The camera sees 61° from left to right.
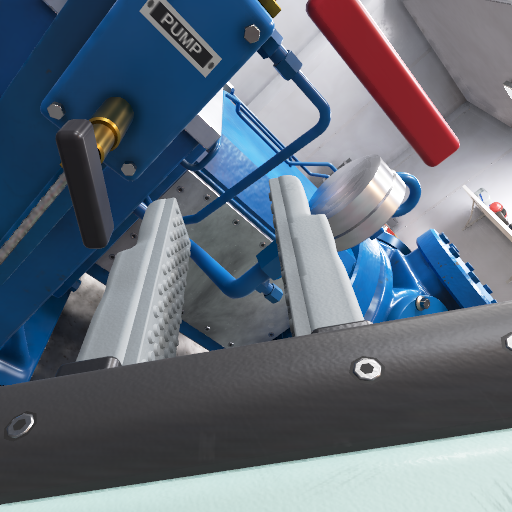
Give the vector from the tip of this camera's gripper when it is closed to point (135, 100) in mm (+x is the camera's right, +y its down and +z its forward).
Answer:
(-51, -63, 66)

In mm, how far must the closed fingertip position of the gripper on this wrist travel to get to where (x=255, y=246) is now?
474

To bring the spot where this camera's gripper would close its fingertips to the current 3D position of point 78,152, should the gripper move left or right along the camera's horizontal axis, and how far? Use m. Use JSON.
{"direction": "left", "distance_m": 0.054}

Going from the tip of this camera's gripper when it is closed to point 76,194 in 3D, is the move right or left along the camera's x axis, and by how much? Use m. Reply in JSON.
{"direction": "left", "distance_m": 0.058}

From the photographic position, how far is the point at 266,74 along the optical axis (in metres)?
4.434

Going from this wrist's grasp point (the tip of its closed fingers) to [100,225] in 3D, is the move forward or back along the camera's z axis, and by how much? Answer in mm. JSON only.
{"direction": "forward", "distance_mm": 22}

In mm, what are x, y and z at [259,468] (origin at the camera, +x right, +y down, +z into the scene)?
(0, 25, 51)

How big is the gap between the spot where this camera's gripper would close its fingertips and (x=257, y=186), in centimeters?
46.6

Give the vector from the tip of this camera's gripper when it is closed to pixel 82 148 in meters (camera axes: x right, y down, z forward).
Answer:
(-0.052, -0.023, 0.003)

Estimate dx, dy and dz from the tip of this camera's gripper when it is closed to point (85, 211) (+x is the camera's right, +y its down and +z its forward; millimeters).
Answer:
(-57, -2, 16)

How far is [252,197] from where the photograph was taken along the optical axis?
60.6 cm

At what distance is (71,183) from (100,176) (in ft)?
0.045

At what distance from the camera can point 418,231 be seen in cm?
356.0

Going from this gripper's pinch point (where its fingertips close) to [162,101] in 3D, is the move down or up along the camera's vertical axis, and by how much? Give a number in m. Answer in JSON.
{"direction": "up", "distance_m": 0.063}

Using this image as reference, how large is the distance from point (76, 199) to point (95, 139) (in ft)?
0.080

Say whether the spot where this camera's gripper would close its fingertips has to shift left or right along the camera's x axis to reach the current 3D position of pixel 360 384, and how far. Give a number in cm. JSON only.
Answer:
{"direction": "right", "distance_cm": 2.4}

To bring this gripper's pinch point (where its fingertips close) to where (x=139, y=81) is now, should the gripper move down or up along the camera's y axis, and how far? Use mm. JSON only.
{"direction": "up", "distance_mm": 71}

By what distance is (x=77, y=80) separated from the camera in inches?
8.29

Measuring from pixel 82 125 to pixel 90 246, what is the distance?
4.8 centimetres

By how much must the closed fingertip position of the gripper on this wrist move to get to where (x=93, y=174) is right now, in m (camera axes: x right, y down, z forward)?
(-0.052, -0.016, 0.012)
